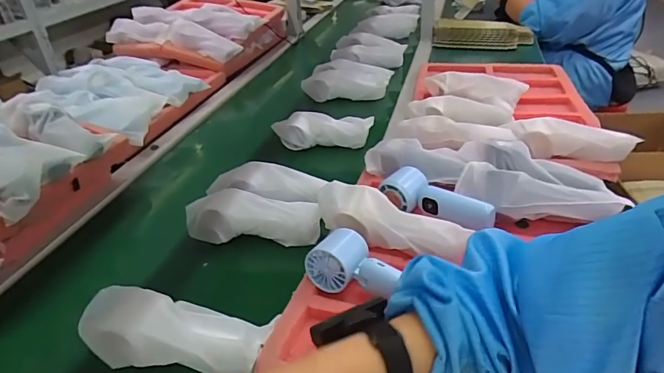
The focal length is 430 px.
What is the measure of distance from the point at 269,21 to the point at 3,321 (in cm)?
94.6

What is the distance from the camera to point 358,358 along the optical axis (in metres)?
0.318

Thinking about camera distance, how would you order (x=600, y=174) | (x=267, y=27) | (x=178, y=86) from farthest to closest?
(x=267, y=27) → (x=178, y=86) → (x=600, y=174)

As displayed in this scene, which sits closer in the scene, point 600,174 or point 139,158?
point 600,174

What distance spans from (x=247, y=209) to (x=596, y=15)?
1212mm

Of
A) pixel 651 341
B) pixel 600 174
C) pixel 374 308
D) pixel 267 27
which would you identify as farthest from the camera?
pixel 267 27

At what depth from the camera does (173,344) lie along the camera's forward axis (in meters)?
0.421

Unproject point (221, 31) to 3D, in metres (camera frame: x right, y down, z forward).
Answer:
(-0.282, -0.396, 1.102)

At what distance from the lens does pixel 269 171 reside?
657mm

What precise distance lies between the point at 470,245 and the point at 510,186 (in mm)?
176

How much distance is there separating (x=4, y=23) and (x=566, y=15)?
2385mm

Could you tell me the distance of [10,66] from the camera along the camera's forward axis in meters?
2.355

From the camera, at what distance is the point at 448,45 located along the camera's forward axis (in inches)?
47.76

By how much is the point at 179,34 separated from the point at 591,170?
3.100 ft

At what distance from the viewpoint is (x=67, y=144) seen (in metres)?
0.629

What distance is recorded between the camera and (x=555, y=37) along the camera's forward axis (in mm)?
1274

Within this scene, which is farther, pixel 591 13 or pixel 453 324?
pixel 591 13

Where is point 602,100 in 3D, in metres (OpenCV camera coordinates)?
(0.878, -0.280, 1.376)

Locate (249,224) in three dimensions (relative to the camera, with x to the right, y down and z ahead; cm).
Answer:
(-11.1, 5.1, 58.2)

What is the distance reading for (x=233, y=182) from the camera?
2.110 ft

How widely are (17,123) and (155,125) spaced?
0.241 m

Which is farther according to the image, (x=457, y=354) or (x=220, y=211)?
(x=220, y=211)

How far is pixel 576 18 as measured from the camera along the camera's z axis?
4.029 feet
